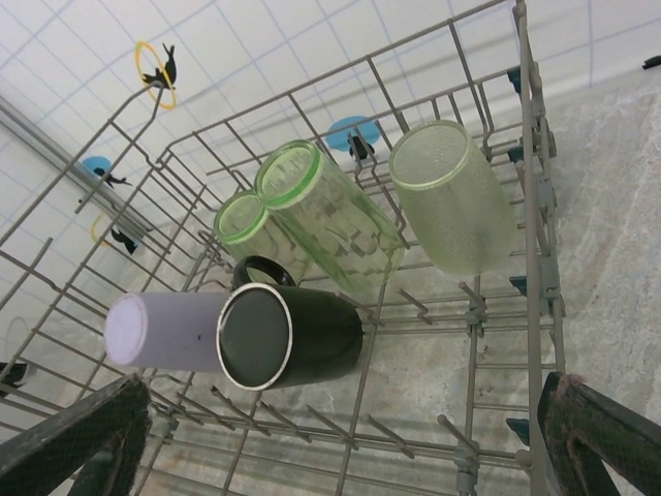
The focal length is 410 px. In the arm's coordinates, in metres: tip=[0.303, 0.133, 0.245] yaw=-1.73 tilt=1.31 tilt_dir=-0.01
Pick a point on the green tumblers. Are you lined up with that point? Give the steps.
Green tumblers: at (325, 217)
Spot straight below the gripper: below the image
Offset right in the image ≈ -0.064 m
Offset up in the image ≈ 0.200 m
Image right, in the arm's axes = (cos(yaw), sin(yaw)) = (cos(-1.73), sin(-1.73)) = (-0.159, -0.987)
Image up, in the arm's axes = (-sin(yaw), cos(yaw)) = (0.987, -0.159)
Move = offset right * image right + offset up * image up = -0.064 * (-0.159, -0.987) + 0.200 * (0.987, -0.159) = (0.208, 0.031) m
New position = tip + move = (0.303, 0.133) + (0.208, 0.031) = (0.511, 0.164) m
Distance to move = sqrt(0.208^2 + 0.031^2) = 0.210 m
Lined up (within 0.02 m)? 0.210 >= 0.02, so no
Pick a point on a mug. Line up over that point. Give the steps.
Mug: at (294, 336)
Spot straight below the gripper: below the image
Offset right in the image ≈ -0.101 m
Offset up in the image ≈ 0.118 m
Image right, in the arm's axes = (cos(yaw), sin(yaw)) = (cos(-1.73), sin(-1.73)) = (-0.159, -0.987)
Image up, in the arm's axes = (-sin(yaw), cos(yaw)) = (0.987, -0.159)
Move = offset right * image right + offset up * image up = -0.101 * (-0.159, -0.987) + 0.118 * (0.987, -0.159) = (0.133, 0.081) m
New position = tip + move = (0.303, 0.133) + (0.133, 0.081) = (0.436, 0.214) m
Distance to move = sqrt(0.133^2 + 0.081^2) = 0.156 m
Lined up before the move (within 0.02 m)? 0.156 >= 0.02, so no
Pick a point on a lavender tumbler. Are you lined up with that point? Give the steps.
Lavender tumbler: at (154, 331)
Spot straight below the gripper: below the image
Offset right in the image ≈ -0.223 m
Offset up in the image ≈ 0.147 m
Image right, in the arm's axes = (cos(yaw), sin(yaw)) = (cos(-1.73), sin(-1.73)) = (-0.159, -0.987)
Image up, in the arm's axes = (-sin(yaw), cos(yaw)) = (0.987, -0.159)
Move = offset right * image right + offset up * image up = -0.223 * (-0.159, -0.987) + 0.147 * (0.987, -0.159) = (0.181, 0.197) m
New position = tip + move = (0.303, 0.133) + (0.181, 0.197) = (0.484, 0.330) m
Distance to move = sqrt(0.181^2 + 0.197^2) = 0.268 m
Lined up (within 0.02 m)? 0.268 >= 0.02, so no
